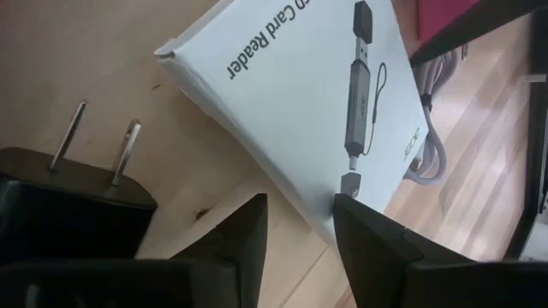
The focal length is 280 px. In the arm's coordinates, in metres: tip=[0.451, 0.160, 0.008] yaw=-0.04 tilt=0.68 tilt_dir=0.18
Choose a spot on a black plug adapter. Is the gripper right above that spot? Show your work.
Black plug adapter: at (69, 205)
Where the gripper would land: (301, 202)
Offset right in the picture ~ -0.072 m
Offset up in the picture ~ 0.020 m
Picture right, in the arm's axes = (cos(yaw), sin(yaw)) = (cos(-0.04), sin(-0.04)) = (0.999, -0.040)
Picture up, in the arm's axes = (-sin(yaw), cos(yaw)) = (0.040, 0.999)
Move = offset right * picture right + offset up * picture up = -0.072 * (0.999, -0.040) + 0.020 * (0.040, 0.999) = (-0.071, 0.023) m
New position = tip + move = (0.451, 0.160) + (-0.071, 0.023) = (0.380, 0.183) m
Length of the move = sqrt((-0.071)**2 + 0.023**2) = 0.075 m
Lined up (within 0.02 m)? 0.075 >= 0.02, so no
